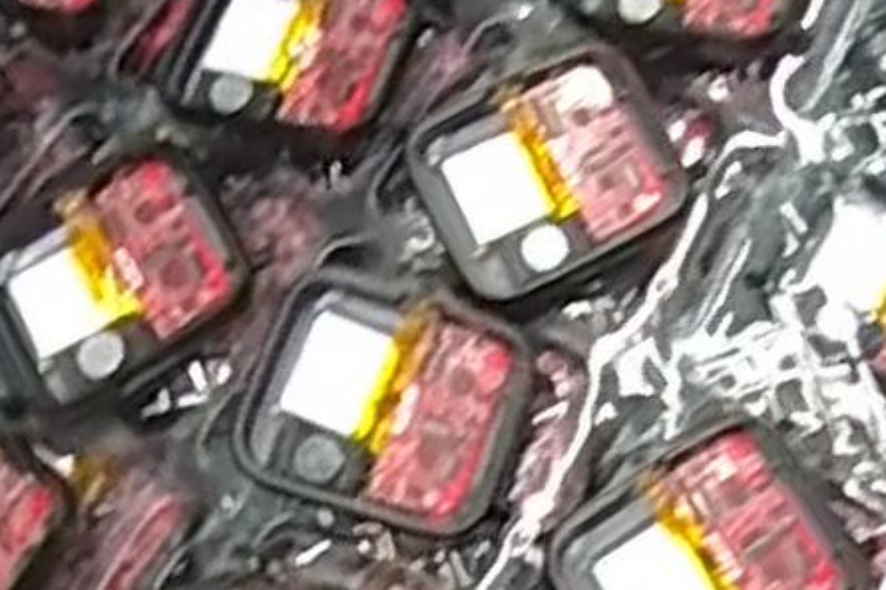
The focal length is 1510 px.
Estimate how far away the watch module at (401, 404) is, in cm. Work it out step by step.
Edges: (262, 364), (517, 445)
True size ≈ 4.3 cm
Size in pixels = √((517 − 262)² + (445 − 364)²) = 268 px
Depth = focal length × true size / size in pixels = 1510 × 4.3 / 268 = 24.2 cm
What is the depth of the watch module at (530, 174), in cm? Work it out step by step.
Edges: (433, 230), (665, 125)
True size ≈ 4.4 cm
Size in pixels = √((665 − 433)² + (230 − 125)²) = 255 px
Depth = focal length × true size / size in pixels = 1510 × 4.4 / 255 = 26.1 cm
